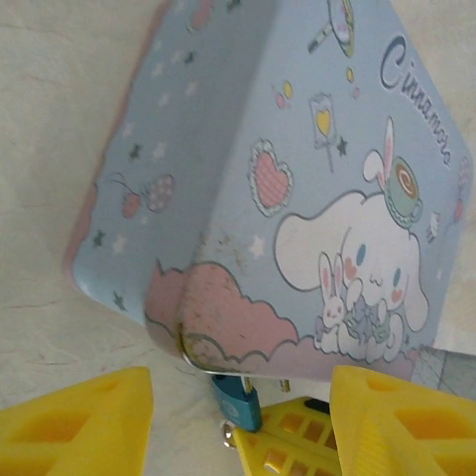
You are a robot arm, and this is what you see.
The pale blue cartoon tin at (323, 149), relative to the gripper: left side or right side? right
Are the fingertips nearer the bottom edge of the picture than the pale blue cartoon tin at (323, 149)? Yes
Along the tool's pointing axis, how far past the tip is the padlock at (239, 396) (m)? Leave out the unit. 0.062
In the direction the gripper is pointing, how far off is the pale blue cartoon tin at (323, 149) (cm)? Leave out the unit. 4.7
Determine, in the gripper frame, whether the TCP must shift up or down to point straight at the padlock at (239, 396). down
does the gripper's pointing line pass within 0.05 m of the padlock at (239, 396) No
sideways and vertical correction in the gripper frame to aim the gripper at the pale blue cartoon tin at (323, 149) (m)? right by 0.025, up by 0.046
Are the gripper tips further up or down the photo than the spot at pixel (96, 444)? Up
